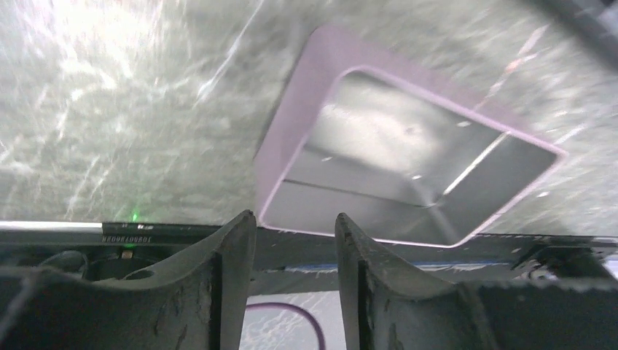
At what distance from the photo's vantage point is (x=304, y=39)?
170 mm

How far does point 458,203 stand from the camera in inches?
11.28

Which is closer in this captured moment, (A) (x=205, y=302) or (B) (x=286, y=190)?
(A) (x=205, y=302)

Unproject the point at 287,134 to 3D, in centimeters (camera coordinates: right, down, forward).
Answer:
(-1.1, -2.4, 17.6)

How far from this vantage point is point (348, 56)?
0.15 meters

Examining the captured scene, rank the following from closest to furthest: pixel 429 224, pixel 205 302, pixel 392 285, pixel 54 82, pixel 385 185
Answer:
1. pixel 392 285
2. pixel 205 302
3. pixel 54 82
4. pixel 385 185
5. pixel 429 224

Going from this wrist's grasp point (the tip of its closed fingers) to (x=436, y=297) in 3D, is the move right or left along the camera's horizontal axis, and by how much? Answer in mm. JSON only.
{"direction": "right", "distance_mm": 25}

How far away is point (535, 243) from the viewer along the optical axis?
0.44 m

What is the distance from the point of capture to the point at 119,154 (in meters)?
0.20

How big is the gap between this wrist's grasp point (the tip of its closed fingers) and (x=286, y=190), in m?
0.10

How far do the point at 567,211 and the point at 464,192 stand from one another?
0.22 meters

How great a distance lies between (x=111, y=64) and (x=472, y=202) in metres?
0.28

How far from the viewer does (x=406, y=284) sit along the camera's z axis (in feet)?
0.22

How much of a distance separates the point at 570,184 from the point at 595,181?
0.04 m

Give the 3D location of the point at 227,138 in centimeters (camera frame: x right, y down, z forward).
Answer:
(-5.3, -2.5, 20.5)

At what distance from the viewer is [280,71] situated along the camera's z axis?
180 mm

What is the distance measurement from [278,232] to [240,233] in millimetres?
161

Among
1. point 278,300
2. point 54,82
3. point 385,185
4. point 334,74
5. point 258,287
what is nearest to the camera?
point 334,74

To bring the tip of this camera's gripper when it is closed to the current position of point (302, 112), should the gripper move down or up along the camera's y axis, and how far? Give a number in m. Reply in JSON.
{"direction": "up", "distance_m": 0.050}

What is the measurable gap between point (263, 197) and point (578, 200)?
404mm

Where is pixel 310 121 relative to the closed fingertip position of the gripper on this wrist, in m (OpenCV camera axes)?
(0.007, -0.044, 0.004)

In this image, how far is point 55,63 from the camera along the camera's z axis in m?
0.15

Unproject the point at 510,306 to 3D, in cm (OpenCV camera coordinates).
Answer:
(2.3, 1.5, 3.5)

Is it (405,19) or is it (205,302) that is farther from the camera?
(405,19)

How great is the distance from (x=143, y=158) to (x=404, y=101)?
0.578 ft

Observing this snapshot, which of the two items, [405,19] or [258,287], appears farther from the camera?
[258,287]

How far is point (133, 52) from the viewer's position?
0.512 ft
